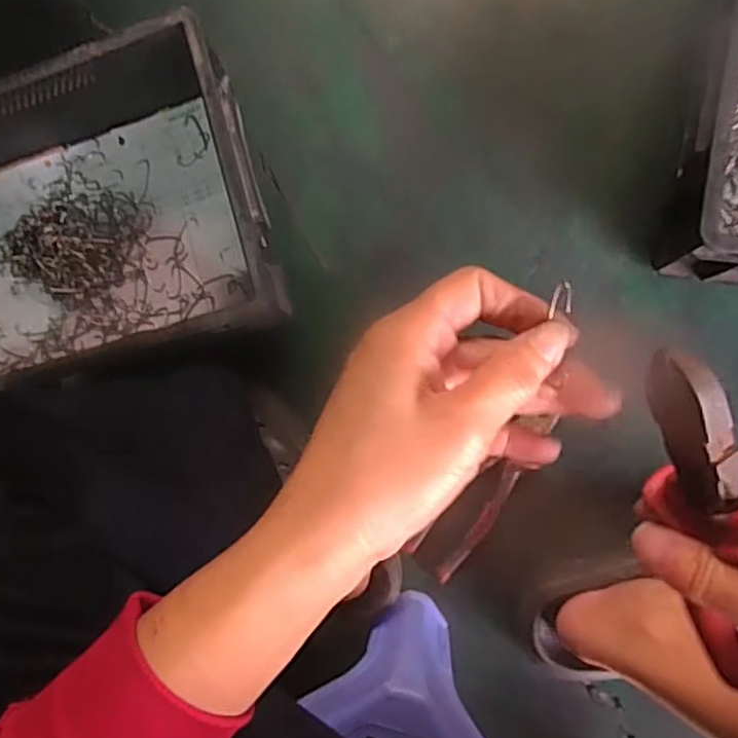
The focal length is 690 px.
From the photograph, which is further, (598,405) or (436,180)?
(436,180)

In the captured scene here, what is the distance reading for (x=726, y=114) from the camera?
1.692 ft

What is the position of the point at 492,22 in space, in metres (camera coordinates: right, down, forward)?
(0.110, -0.317, 0.653)

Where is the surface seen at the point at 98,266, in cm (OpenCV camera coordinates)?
(-26.0, -9.8, 63.9)

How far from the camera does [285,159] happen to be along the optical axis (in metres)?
0.64

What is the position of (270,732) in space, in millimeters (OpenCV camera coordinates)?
(-59, 217, 402)

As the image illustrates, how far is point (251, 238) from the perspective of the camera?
518 millimetres

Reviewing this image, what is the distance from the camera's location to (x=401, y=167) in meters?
0.65

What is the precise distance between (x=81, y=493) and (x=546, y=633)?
38.8cm

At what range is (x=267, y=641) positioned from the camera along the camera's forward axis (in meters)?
0.23

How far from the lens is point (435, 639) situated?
1.851 feet

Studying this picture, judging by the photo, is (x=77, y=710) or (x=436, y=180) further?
(x=436, y=180)

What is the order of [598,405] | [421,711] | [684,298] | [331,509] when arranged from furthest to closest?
[684,298]
[421,711]
[598,405]
[331,509]

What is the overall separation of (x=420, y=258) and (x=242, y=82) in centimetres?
23.9

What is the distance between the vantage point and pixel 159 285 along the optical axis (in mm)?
639

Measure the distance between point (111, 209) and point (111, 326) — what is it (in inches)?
4.50

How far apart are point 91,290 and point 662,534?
54.7cm

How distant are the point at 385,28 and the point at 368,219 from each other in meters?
0.18

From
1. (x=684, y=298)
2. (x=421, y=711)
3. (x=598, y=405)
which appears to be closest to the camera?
(x=598, y=405)

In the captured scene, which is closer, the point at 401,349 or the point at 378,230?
the point at 401,349

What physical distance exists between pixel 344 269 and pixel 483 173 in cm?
15.2

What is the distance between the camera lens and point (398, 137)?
650mm

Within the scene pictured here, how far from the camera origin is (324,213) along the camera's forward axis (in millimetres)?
641
